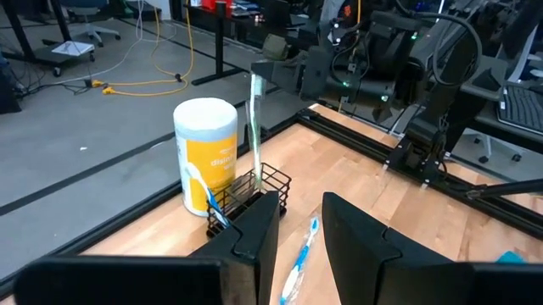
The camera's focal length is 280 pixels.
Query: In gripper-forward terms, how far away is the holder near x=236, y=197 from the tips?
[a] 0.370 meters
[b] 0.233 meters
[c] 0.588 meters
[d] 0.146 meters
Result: a
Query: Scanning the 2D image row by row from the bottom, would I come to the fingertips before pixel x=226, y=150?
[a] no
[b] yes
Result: b
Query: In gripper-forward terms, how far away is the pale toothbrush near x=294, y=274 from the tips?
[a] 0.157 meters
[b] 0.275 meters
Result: b
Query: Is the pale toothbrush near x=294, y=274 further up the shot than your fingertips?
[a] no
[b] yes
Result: a
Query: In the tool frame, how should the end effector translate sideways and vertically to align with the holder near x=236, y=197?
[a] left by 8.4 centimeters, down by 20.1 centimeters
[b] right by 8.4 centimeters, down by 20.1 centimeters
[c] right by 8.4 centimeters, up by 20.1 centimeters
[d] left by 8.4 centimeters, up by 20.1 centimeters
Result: a
